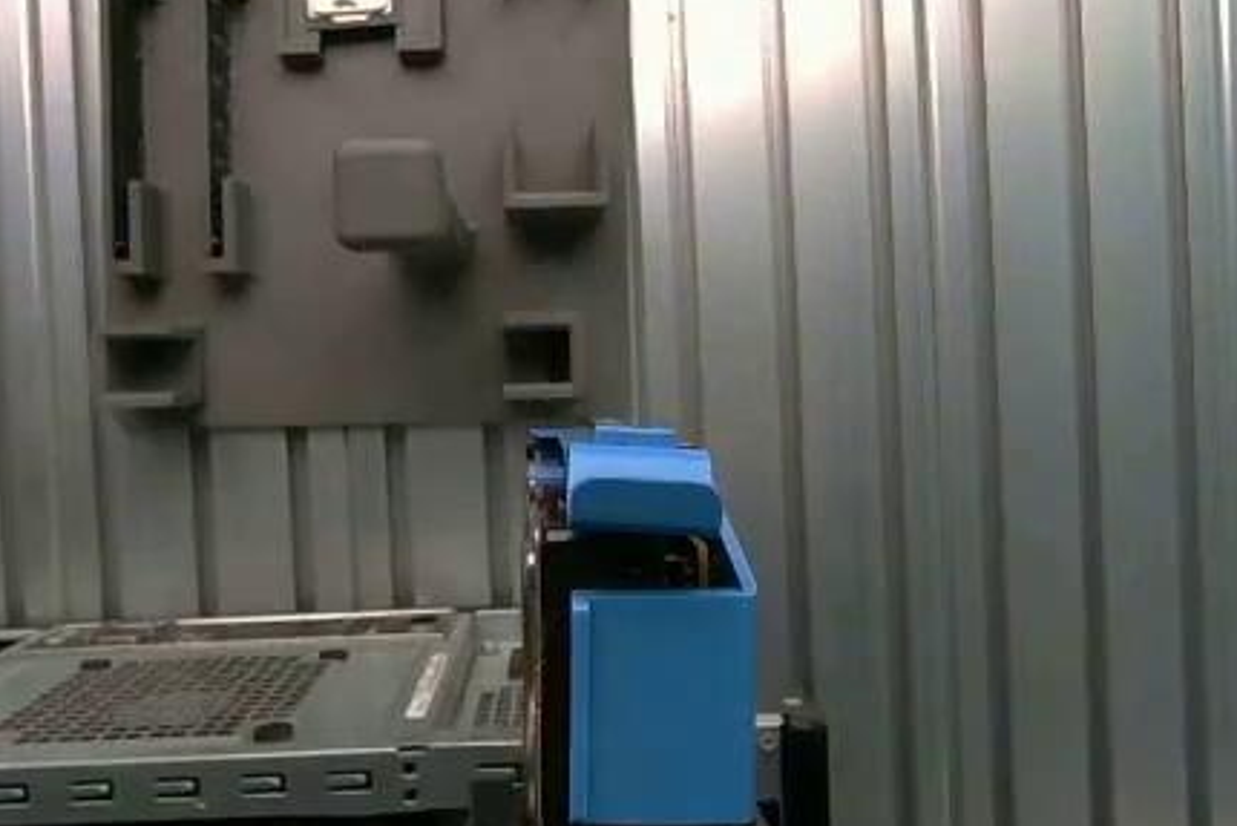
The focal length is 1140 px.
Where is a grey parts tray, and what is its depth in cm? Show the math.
Location: (372, 84)
Opposite edges: (109, 151), (632, 139)
Size in the image = √((632 − 109)² + (151 − 139)²) = 523 px
Physical size ≈ 20.2 cm
Distance = focal length × physical size / size in the image = 1140 × 20.2 / 523 = 44.0 cm
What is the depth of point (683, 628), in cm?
11.7
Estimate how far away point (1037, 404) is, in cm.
45.7
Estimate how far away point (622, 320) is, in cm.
45.3
